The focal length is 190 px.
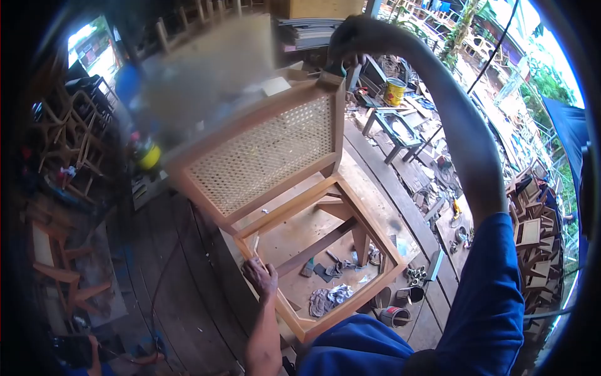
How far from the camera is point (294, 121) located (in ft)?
1.500

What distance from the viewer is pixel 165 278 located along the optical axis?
1392 mm

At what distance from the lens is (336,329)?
0.522 meters

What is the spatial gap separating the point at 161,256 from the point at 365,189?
194.0 centimetres

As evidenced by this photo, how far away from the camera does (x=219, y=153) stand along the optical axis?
39.8 cm

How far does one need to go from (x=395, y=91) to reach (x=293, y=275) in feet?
9.530

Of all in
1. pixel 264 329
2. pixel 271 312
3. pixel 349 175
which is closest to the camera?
pixel 264 329

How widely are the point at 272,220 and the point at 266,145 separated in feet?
1.069

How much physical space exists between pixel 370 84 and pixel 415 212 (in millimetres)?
1746

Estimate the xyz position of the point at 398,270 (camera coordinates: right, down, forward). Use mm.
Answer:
(383, 307, 643)

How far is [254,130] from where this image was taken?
408 millimetres

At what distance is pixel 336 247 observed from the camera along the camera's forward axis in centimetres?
110.1

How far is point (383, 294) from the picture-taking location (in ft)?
4.003

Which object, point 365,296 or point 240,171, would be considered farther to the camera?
point 365,296

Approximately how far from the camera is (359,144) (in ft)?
6.389

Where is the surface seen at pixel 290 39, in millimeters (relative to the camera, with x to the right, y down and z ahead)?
(-110, -1558, 1498)

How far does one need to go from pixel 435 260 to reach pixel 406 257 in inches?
26.87

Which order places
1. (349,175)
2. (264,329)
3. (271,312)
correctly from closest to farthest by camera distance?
1. (264,329)
2. (271,312)
3. (349,175)

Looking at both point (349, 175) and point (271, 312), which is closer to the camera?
point (271, 312)

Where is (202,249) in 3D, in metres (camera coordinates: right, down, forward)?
(-0.855, 0.496, 1.456)

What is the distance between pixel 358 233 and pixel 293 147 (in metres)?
0.531

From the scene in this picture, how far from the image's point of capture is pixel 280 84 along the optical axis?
1.150 metres
